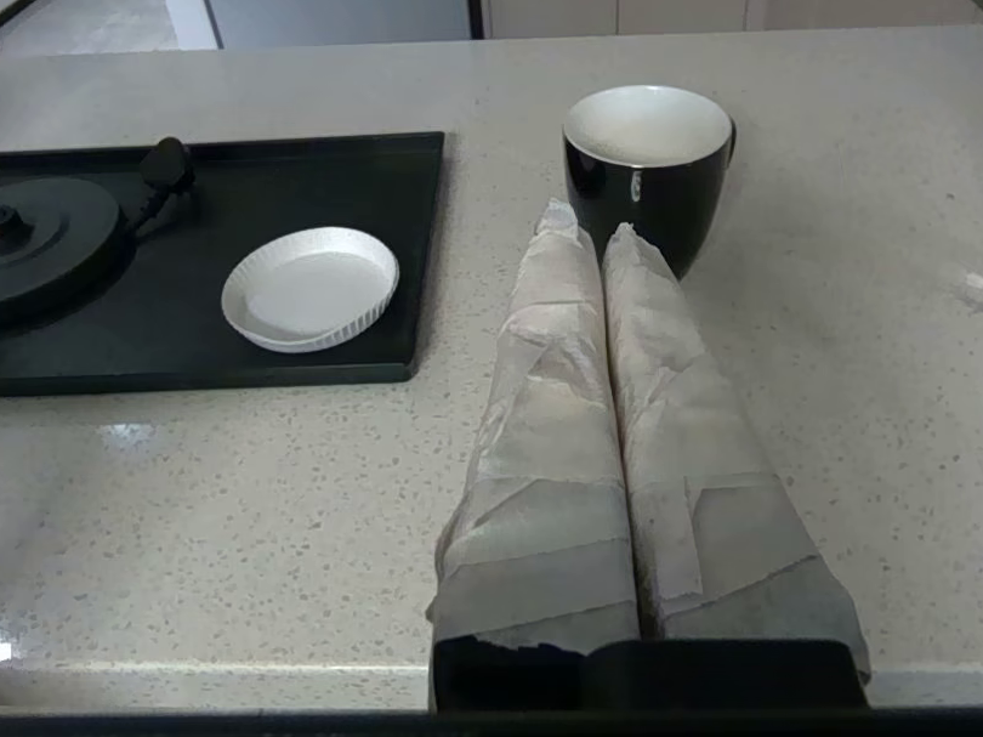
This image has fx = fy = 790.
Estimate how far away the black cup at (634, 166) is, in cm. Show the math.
Physical size ≈ 8.4 cm
Opposite edges: (563, 143), (719, 195)
Size in pixels = √((719 - 563)² + (195 - 143)²) = 164 px
Depth = focal length · physical size / size in pixels = 790 · 8.4 / 164 = 40.5 cm
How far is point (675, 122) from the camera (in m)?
0.447
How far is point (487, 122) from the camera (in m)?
0.616
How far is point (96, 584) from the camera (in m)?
0.333
